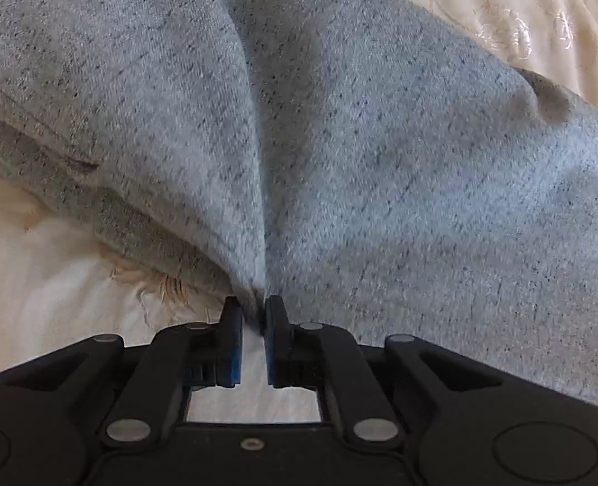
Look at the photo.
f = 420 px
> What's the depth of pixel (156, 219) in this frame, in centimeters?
14.2 centimeters
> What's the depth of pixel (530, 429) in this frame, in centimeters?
5.8 centimeters
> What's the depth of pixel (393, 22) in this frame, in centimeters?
18.0 centimeters
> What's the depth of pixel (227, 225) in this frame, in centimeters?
14.3 centimeters
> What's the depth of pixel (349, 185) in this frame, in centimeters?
17.2 centimeters
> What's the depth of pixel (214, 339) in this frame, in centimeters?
10.7 centimeters
